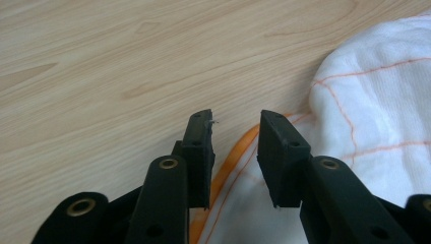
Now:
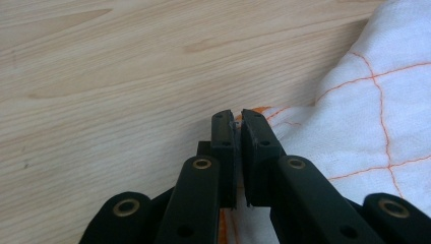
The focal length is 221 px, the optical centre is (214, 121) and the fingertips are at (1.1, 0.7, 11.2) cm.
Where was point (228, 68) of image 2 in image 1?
[162, 110]
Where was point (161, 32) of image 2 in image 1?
[101, 81]
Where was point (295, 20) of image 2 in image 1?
[225, 58]
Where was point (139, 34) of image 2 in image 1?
[81, 84]
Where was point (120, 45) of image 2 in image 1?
[63, 97]
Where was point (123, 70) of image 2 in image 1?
[64, 122]
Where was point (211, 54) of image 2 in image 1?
[147, 98]
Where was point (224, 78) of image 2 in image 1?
[158, 120]
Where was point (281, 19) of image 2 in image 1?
[212, 58]
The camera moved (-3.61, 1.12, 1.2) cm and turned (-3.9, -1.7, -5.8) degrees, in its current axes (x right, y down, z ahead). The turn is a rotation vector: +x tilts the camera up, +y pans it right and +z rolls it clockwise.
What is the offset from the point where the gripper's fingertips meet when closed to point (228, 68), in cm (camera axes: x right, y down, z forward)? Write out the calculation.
In image 1: (162, 110)
Lens distortion: small
Corrected for the turn = (162, 110) rotated by (3.9, 1.7, 5.8) degrees = (171, 90)
Shift in x = 171 - 228 = -57 px
Pixels from centre = 171 - 214 = -43 px
Depth = (focal length × move right - pixels from centre × move ahead) / shift = (221 × (-3.61) - (-43) × 1.2) / (-57) = (-797.81 - (-51.6)) / (-57) = -746.21 / (-57) = 13.1 cm
Right of the camera = (x - centre x) × depth / focal length = (228 - 214) × 13.1 / 221 = 0.8 cm
Down from the camera = (y - centre y) × depth / focal length = (68 - 121) × 13.1 / 221 = -3.1 cm
From the fingertips = (right, down, depth) - fingertips = (0.8, -3.1, 13.1) - (1.1, 0.7, 11.2) = (-0.3, -3.8, 1.9) cm
Would the fingertips close on that exact spot? no
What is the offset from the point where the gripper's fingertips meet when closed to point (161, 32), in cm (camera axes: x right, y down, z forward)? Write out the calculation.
In image 1: (101, 81)
Lens distortion: small
Corrected for the turn = (101, 81) rotated by (3.9, 1.7, 5.8) degrees = (113, 55)
Shift in x = 113 - 161 = -48 px
Pixels from centre = 113 - 214 = -101 px
Depth = (focal length × move right - pixels from centre × move ahead) / shift = (221 × (-3.61) - (-101) × 1.2) / (-48) = (-797.81 - (-121.2)) / (-48) = -676.61 / (-48) = 14.1 cm
Right of the camera = (x - centre x) × depth / focal length = (161 - 214) × 14.1 / 221 = -3.4 cm
Down from the camera = (y - centre y) × depth / focal length = (32 - 121) × 14.1 / 221 = -5.7 cm
From the fingertips = (right, down, depth) - fingertips = (-3.4, -5.7, 14.1) - (1.1, 0.7, 11.2) = (-4.5, -6.4, 2.9) cm
Would the fingertips close on that exact spot? no
